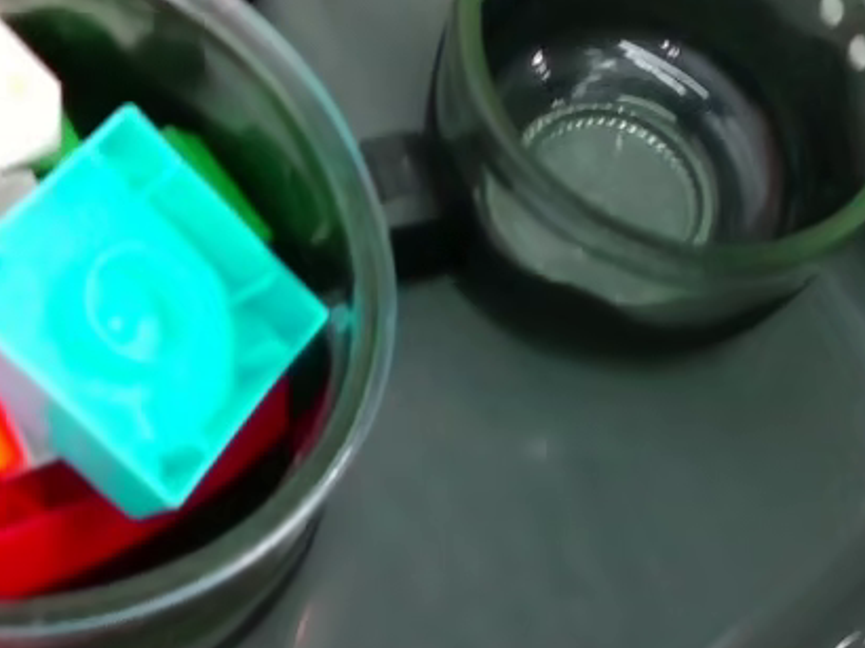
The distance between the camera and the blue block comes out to 13.7 cm.
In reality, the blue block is 3.3 cm wide.
